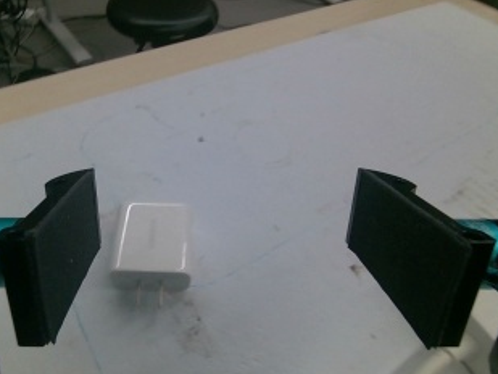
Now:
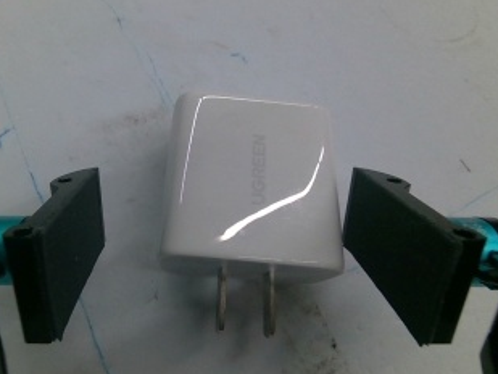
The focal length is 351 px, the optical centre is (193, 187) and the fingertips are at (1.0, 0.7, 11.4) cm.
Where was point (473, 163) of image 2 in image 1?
[280, 226]
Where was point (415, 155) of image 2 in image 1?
[248, 225]
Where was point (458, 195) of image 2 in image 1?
[270, 244]
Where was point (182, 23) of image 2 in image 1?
[127, 164]
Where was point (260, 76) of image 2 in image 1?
[168, 189]
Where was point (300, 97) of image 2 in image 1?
[189, 199]
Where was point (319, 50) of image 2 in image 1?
[201, 173]
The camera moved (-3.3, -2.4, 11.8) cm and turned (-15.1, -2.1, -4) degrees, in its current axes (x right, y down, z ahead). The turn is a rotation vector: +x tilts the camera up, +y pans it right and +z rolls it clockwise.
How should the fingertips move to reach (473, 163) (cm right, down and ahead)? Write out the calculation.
Match in image 1: (280, 226)
Lens distortion: small
Corrected for the turn = (280, 226) rotated by (15.1, 2.1, 4) degrees = (294, 139)
Shift in x = 294 − 473 = -179 px
Pixels from centre = 294 − 193 = 101 px
Depth = (focal length × move right − pixels from centre × move ahead) ÷ shift = (351 × (-3.3) − 101 × 11.8) ÷ (-179) = (-1158.3 − 1191.8) ÷ (-179) = -2350.1 ÷ (-179) = 13.1 cm
Right of the camera = (x − centre x) × depth ÷ focal length = (473 − 193) × 13.1 ÷ 351 = 10.5 cm
Down from the camera = (y − centre y) × depth ÷ focal length = (163 − 187) × 13.1 ÷ 351 = -0.9 cm
From the fingertips = (right, down, depth) − fingertips = (10.5, -0.9, 13.1) − (1.0, 0.7, 11.4) = (9.5, -1.6, 1.7) cm
Between the fingers? no
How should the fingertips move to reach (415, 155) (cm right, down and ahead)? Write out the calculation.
Match in image 1: (248, 225)
Lens distortion: small
Corrected for the turn = (248, 225) rotated by (15.1, 2.1, 4) degrees = (262, 136)
Shift in x = 262 − 415 = -153 px
Pixels from centre = 262 − 193 = 69 px
Depth = (focal length × move right − pixels from centre × move ahead) ÷ shift = (351 × (-3.3) − 69 × 11.8) ÷ (-153) = (-1158.3 − 814.2) ÷ (-153) = -1972.5 ÷ (-153) = 12.9 cm
Right of the camera = (x − centre x) × depth ÷ focal length = (415 − 193) × 12.9 ÷ 351 = 8.2 cm
Down from the camera = (y − centre y) × depth ÷ focal length = (155 − 187) × 12.9 ÷ 351 = -1.2 cm
From the fingertips = (right, down, depth) − fingertips = (8.2, -1.2, 12.9) − (1.0, 0.7, 11.4) = (7.2, -1.9, 1.5) cm
Between the fingers? no
